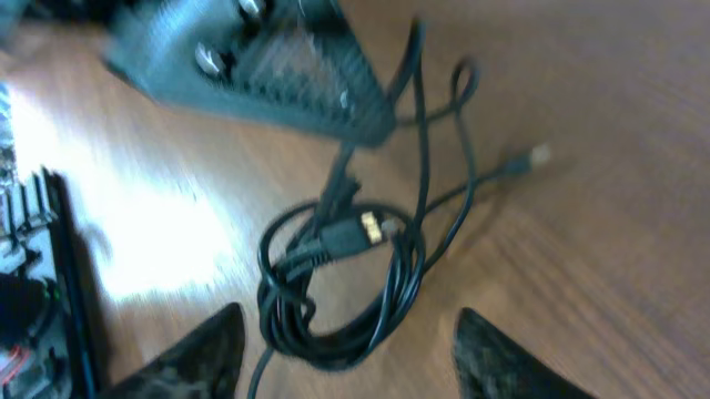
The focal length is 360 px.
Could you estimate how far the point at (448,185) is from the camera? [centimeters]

Its depth is about 29.4 cm.

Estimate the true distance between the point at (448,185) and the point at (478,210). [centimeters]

Roughly 3.2 cm in a straight line.

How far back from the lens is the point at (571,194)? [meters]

Close to 0.262 m.

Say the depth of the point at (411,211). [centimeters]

That's 29.4 cm.

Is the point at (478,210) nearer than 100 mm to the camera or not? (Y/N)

N

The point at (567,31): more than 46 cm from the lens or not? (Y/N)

N

